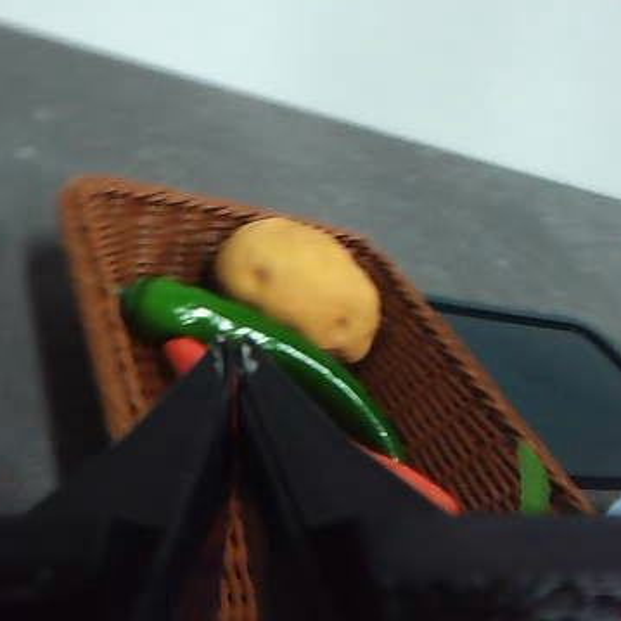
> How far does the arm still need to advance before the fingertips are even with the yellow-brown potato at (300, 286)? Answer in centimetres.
22.1 cm.
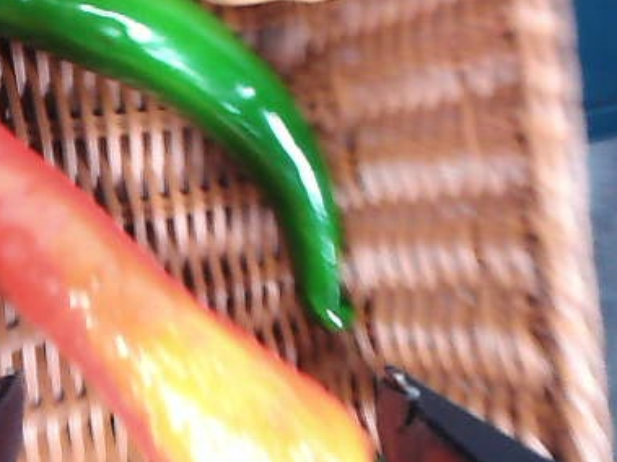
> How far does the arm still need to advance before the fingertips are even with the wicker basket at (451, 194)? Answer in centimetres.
5.3 cm.
